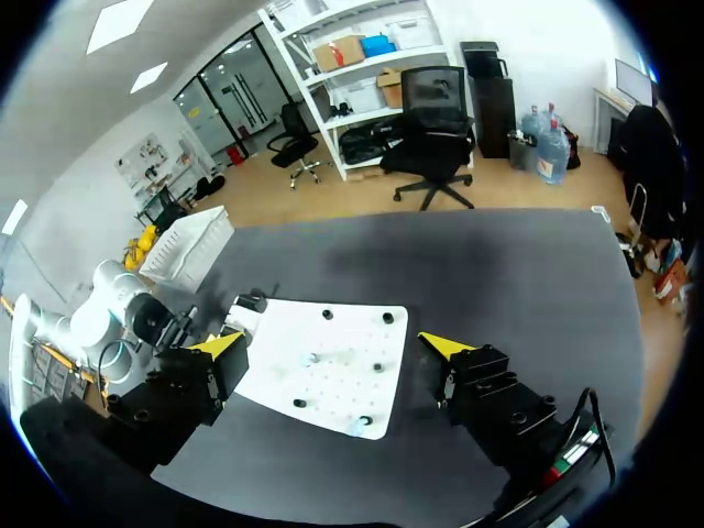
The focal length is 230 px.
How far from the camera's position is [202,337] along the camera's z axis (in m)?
0.373

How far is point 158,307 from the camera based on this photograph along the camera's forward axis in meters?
0.262

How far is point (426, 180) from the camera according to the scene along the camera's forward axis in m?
1.523

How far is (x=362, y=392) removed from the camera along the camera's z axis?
219 millimetres

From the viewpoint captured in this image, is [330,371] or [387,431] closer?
[387,431]

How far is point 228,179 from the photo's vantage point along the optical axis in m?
3.762

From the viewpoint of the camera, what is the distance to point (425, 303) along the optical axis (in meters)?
0.268

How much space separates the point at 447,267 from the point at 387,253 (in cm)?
9.3

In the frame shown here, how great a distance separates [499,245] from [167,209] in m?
3.174

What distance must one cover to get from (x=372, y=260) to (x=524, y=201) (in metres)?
1.470

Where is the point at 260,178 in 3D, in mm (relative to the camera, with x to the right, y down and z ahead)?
(-1099, -1085, 3000)

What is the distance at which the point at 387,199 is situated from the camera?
1659 mm

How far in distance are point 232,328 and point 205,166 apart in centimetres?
509.1

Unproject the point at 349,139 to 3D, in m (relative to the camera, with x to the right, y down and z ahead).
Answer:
(0.087, -0.999, 1.807)

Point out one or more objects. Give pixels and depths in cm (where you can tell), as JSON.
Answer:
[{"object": "board", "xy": [331, 380], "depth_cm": 24.1}, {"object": "box", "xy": [189, 245]}]

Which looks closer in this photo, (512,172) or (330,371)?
(330,371)

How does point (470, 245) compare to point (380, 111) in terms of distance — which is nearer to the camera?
point (470, 245)

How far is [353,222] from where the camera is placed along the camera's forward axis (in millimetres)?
425
